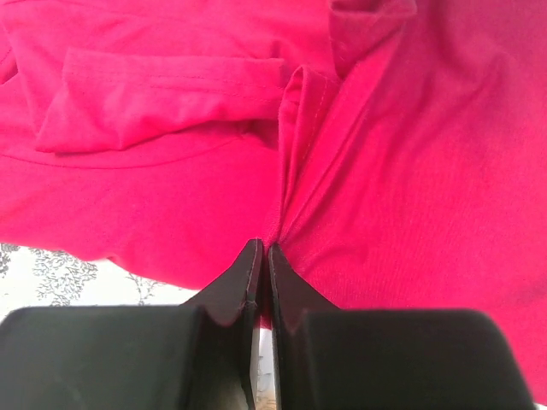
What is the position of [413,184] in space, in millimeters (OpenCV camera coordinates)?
(74, -12, 170)

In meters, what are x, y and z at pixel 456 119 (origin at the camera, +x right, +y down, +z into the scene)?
(0.099, -0.046, 0.172)

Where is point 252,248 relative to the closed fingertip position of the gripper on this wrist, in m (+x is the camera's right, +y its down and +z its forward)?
(-0.004, -0.002, -0.018)

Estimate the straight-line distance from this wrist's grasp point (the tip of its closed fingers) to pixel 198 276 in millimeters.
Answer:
68

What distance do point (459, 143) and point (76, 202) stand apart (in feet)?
0.76

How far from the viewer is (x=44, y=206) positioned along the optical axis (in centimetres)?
22.3

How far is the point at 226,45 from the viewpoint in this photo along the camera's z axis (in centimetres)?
20.2

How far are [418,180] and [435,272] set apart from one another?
46 mm

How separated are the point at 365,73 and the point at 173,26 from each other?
0.435 feet

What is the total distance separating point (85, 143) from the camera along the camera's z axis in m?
0.21

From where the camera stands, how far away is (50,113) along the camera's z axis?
21.6cm

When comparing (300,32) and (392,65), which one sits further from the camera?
(300,32)

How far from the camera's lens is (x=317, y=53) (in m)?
0.20

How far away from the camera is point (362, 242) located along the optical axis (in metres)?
0.17

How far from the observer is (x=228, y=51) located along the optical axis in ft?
0.66

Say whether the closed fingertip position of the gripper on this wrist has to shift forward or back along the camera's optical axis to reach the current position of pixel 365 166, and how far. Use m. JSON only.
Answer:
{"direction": "forward", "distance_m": 0.022}

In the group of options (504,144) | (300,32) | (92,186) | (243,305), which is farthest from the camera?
(92,186)

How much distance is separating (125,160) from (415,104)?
0.18 metres

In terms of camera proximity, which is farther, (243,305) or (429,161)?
(429,161)

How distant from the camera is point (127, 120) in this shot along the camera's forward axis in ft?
0.67

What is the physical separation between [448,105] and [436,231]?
0.07 m

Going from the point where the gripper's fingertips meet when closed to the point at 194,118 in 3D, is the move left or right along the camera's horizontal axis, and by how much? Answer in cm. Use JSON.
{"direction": "left", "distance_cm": 4.0}

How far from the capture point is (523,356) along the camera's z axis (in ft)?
0.50

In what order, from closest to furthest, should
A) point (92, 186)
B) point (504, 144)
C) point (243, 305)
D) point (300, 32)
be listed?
1. point (243, 305)
2. point (504, 144)
3. point (300, 32)
4. point (92, 186)

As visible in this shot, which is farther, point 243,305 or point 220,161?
point 220,161

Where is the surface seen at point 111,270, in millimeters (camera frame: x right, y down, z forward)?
(-104, 42, 223)

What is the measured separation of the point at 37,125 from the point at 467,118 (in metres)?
0.27
